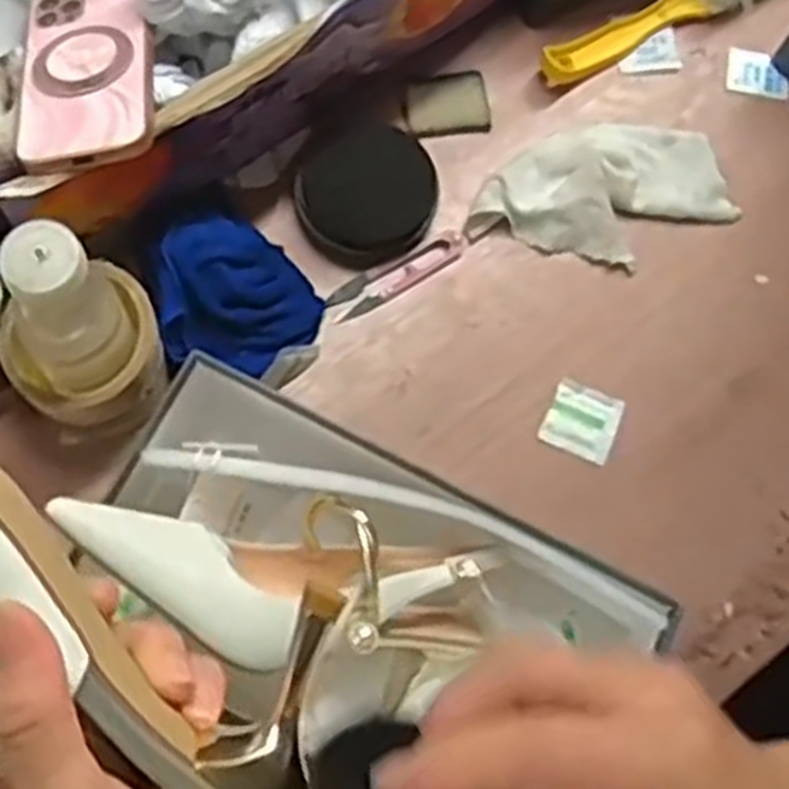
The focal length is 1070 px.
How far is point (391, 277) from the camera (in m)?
0.711
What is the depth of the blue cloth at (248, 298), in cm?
67.6
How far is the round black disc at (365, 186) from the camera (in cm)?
70.7
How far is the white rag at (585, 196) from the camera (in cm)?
72.5
